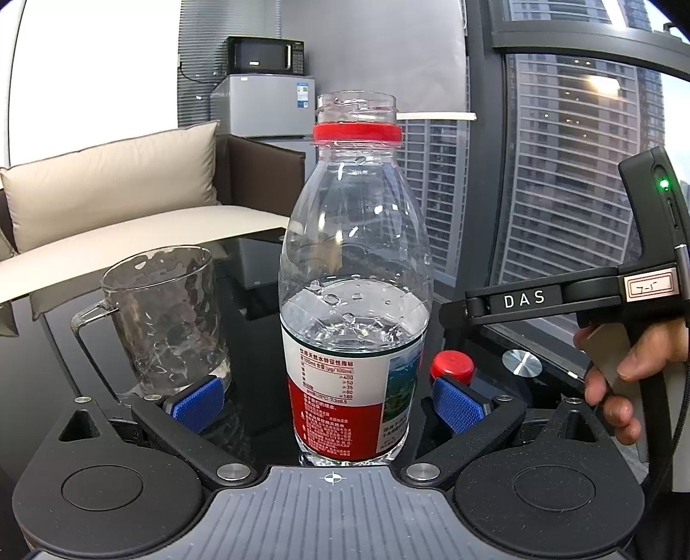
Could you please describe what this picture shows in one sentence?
A gripper with blue pads is positioned around an open, partly filled plastic bottle, with a clear mug to its left and a hand holding a black device marked "DAS" on the right.
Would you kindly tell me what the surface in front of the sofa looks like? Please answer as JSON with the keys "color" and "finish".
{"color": "black", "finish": "glossy and reflective"}
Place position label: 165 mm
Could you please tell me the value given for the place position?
The place position is given as 165 mm.
What distance separates the metal disc at (522, 362) from the camera (mm)?
253
